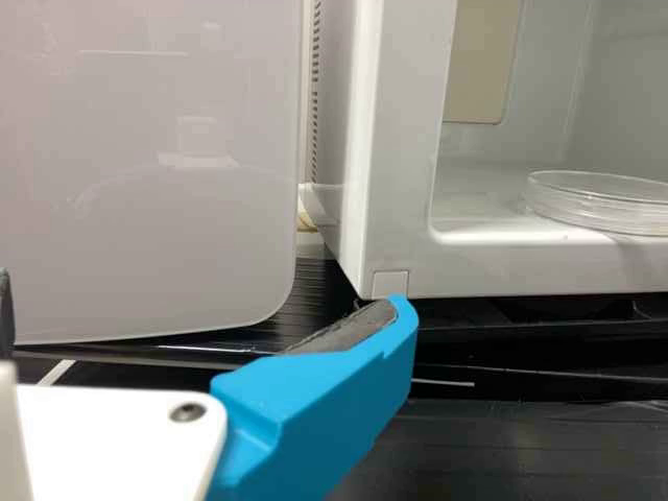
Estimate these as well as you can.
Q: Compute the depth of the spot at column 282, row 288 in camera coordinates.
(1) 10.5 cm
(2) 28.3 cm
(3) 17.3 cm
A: 2
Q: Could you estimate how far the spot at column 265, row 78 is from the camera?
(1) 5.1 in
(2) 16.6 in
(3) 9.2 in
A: 3
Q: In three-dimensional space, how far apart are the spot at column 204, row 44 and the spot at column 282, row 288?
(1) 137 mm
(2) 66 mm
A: 1
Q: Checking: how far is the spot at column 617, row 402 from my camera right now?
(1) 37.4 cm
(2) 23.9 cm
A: 2
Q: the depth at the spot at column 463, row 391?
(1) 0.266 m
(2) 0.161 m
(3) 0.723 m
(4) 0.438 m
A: 1
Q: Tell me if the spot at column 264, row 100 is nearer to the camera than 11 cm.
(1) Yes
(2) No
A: 2
